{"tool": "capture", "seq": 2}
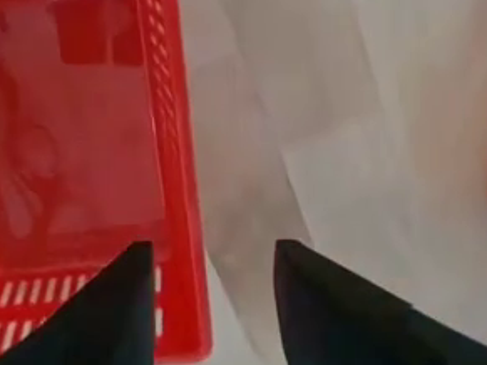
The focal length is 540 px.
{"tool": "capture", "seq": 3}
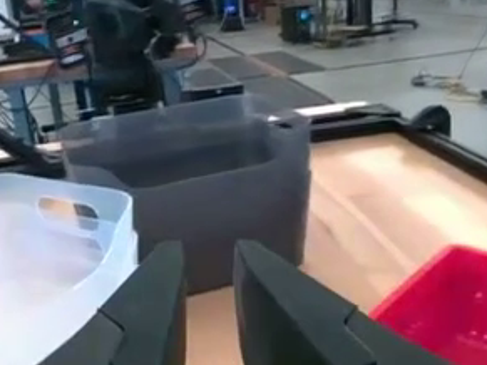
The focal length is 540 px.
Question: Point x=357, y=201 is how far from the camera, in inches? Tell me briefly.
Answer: 23.6 inches from the camera.

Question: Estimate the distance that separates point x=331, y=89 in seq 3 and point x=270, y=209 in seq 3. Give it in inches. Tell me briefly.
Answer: 148.4 inches

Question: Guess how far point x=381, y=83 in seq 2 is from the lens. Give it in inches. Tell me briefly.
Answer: It's about 9.2 inches away.

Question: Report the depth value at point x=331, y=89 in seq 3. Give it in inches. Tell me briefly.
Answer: 161.1 inches from the camera.

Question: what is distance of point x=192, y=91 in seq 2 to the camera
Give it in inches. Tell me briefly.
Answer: I'd estimate 8.9 inches.

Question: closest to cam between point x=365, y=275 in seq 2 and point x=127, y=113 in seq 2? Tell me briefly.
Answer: Point x=127, y=113 in seq 2 sits closer.

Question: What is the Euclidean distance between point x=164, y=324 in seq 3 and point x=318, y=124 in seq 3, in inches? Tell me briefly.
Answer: Just about 30.5 inches.

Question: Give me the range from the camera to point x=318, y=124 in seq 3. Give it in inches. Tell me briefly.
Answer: Its depth is about 32.6 inches.

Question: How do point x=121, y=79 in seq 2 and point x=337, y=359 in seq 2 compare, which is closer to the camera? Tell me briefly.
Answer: The nearer one is point x=337, y=359 in seq 2.

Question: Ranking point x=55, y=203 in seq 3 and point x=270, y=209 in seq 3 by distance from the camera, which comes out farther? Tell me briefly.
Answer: Point x=270, y=209 in seq 3 is the more distant one.

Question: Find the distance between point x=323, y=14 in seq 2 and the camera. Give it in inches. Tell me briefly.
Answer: Looks like 8.7 inches.

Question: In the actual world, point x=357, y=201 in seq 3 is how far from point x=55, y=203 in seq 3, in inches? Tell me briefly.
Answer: Somewhere around 13.6 inches.

